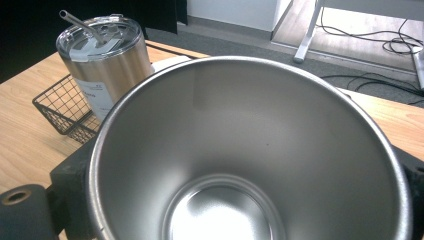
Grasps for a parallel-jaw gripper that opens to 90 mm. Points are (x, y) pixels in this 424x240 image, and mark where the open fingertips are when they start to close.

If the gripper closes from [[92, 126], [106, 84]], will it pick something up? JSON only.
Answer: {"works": false, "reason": "misses"}

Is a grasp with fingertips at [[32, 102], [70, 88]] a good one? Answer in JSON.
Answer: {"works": false, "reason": "finger_hits_object"}

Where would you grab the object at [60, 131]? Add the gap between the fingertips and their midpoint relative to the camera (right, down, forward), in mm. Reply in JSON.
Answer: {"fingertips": [[41, 127], [69, 115]], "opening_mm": 36, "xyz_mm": [-216, 2, 300]}

